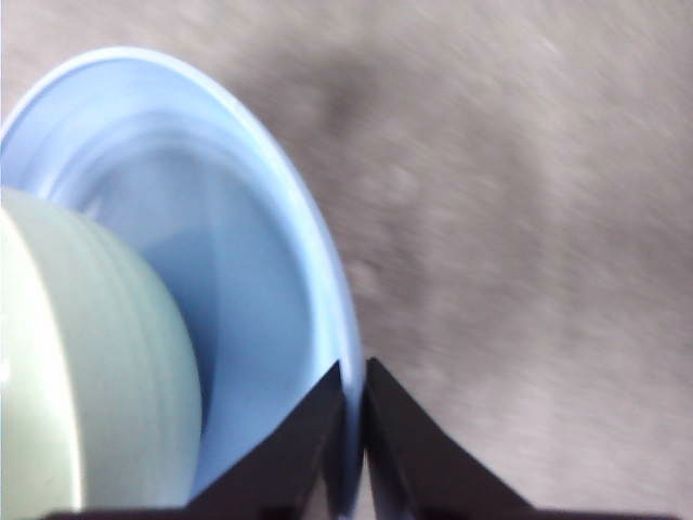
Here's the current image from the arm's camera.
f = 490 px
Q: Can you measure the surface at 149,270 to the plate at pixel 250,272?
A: Straight line: 3.0 centimeters.
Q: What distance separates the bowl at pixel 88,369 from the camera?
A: About 10.1 centimeters.
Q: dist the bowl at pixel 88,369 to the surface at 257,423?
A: About 5.1 centimeters apart.
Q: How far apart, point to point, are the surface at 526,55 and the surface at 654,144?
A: Roughly 5.8 centimeters.
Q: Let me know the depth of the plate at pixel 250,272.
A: 14.1 centimeters or so.
